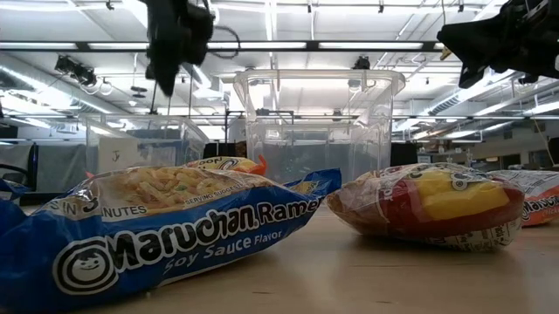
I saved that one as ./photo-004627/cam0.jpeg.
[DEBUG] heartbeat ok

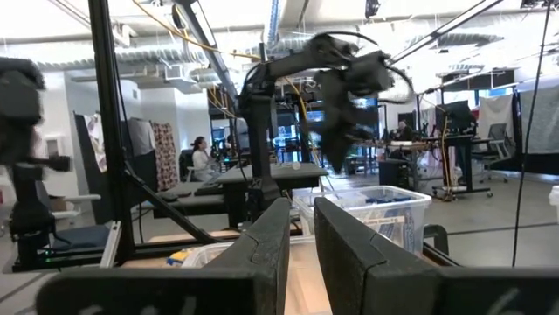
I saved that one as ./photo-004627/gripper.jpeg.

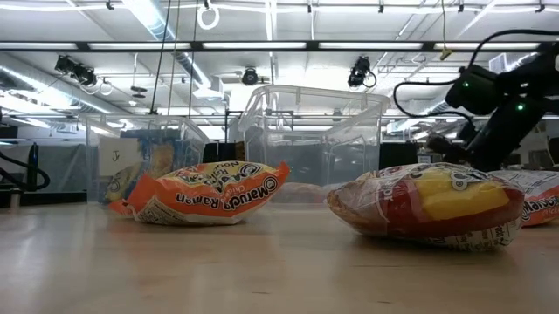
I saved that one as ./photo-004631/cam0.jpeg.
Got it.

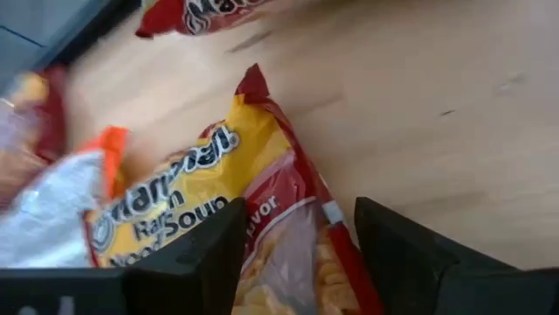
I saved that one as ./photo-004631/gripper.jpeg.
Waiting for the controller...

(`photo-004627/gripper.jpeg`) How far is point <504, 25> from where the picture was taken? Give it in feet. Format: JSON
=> {"value_ft": 14.7}
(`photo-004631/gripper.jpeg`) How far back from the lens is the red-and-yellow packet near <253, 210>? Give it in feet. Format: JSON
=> {"value_ft": 0.3}
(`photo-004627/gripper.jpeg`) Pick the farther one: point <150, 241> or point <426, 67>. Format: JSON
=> {"value": "point <426, 67>"}
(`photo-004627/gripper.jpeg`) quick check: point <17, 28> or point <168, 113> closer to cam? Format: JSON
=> {"value": "point <17, 28>"}
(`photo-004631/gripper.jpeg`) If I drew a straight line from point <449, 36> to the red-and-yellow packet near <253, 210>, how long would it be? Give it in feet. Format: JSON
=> {"value_ft": 0.3}
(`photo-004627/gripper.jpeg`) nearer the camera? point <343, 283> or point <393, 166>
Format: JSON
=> {"value": "point <343, 283>"}
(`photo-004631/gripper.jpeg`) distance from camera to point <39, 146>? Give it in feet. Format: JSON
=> {"value_ft": 0.8}
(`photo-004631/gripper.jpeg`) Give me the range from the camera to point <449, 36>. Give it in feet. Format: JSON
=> {"value_ft": 0.3}
